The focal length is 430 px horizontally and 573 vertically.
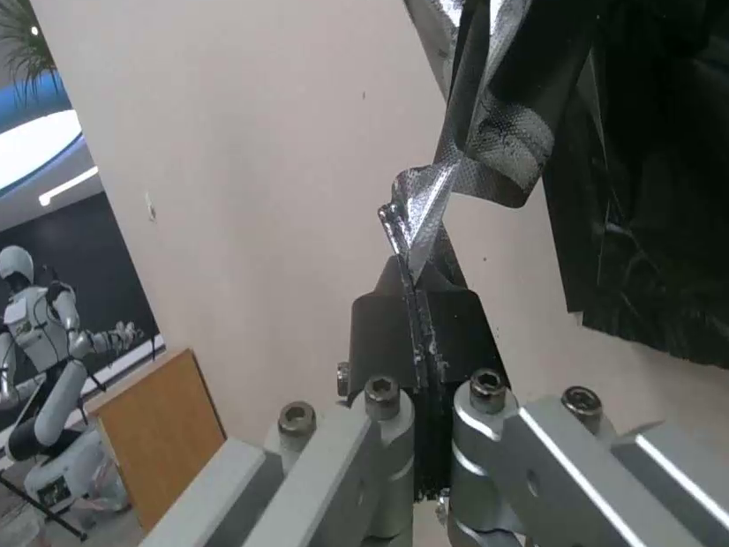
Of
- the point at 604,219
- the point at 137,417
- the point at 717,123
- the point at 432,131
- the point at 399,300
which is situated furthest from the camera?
the point at 137,417

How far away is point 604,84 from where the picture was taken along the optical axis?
0.293 metres

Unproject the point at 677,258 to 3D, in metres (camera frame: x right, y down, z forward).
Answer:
(0.210, -0.008, 0.283)

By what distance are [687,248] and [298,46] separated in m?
0.511

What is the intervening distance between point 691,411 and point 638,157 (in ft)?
0.671

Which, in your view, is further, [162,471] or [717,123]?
[162,471]

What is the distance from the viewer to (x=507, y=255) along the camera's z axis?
464 mm

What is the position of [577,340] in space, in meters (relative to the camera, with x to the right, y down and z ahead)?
(0.217, 0.051, 0.433)

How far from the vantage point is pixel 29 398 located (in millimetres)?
2169

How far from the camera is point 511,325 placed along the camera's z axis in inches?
19.14

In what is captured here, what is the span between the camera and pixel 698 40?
238 mm

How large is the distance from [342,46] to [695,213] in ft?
1.374

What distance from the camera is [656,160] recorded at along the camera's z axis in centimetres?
27.6

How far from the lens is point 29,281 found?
7.380 ft

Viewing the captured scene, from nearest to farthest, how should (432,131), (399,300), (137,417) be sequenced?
(399,300)
(432,131)
(137,417)

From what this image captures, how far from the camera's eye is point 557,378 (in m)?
0.463

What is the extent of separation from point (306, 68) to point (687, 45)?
475mm

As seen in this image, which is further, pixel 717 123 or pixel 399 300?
pixel 717 123

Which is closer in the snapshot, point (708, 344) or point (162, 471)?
point (708, 344)

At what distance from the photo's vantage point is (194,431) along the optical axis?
141.4 cm

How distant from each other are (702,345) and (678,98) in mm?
134

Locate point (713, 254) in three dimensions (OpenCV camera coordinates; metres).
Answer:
(0.220, -0.009, 0.265)

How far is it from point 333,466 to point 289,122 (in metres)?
0.650
